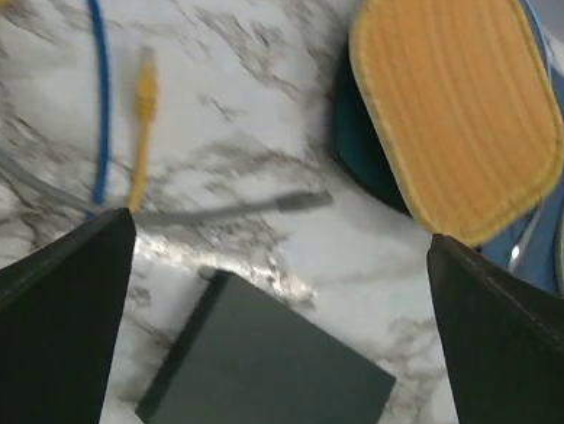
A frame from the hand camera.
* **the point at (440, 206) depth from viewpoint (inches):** 15.5
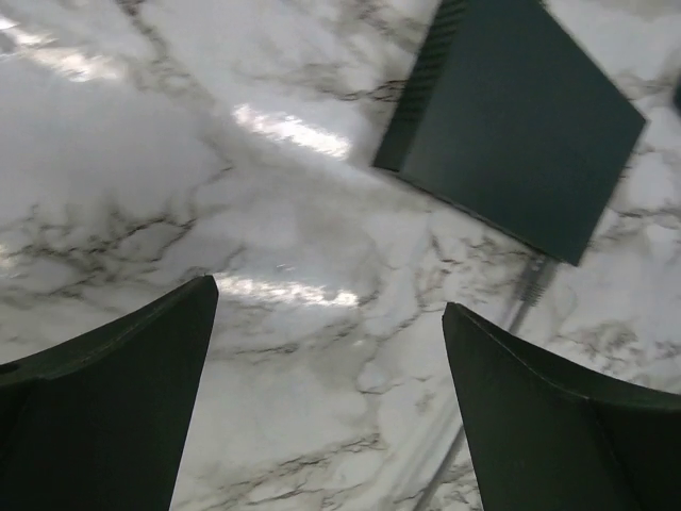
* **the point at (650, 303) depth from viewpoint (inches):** 14.9
